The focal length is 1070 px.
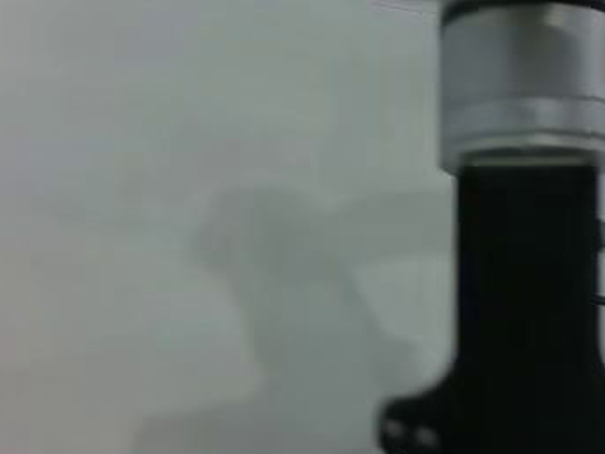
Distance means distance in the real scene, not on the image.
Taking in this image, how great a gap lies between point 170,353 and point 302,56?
35.1 centimetres

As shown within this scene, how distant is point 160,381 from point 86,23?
1.307 ft

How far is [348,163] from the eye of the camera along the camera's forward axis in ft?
2.049

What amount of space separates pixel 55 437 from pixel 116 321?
0.077 metres

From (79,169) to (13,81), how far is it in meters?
0.122

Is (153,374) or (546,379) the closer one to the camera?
(546,379)

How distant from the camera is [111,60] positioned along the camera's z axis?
2.347 feet

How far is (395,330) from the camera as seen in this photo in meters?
0.488

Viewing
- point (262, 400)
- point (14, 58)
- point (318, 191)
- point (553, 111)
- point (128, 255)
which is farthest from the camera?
point (14, 58)

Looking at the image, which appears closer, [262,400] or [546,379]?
[546,379]

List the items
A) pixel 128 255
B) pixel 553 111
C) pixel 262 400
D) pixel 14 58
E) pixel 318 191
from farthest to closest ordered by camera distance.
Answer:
1. pixel 14 58
2. pixel 318 191
3. pixel 128 255
4. pixel 262 400
5. pixel 553 111

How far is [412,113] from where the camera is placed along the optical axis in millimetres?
694

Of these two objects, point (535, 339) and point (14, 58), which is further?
point (14, 58)

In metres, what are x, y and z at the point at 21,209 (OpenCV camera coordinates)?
(-0.142, -0.009, 0.543)

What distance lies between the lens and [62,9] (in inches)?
30.87

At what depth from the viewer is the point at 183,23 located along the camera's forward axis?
2.577 ft

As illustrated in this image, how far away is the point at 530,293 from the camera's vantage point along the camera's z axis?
29.8 cm

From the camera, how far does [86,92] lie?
671 millimetres

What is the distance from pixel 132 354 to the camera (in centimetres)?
45.3

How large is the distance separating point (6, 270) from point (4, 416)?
0.101 meters

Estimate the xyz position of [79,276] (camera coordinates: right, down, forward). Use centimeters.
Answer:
(-10.4, 2.3, 49.9)

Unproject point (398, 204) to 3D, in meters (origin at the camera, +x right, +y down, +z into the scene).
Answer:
(0.053, -0.013, 0.590)

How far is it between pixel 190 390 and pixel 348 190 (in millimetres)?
195
